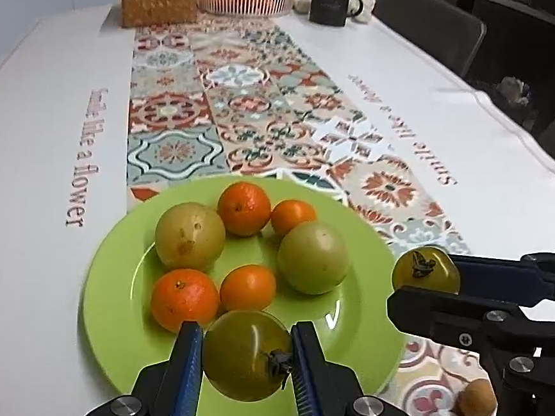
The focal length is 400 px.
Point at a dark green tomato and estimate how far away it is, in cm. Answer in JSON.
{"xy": [247, 352], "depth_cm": 11.0}
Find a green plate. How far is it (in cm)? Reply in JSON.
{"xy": [123, 299], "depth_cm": 25.0}
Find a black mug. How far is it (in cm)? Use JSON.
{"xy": [331, 3], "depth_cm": 73.6}
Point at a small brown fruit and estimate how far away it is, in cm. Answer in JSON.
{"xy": [477, 399], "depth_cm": 19.9}
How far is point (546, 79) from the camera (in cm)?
189.7
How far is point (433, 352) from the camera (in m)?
0.246
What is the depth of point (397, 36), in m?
0.787
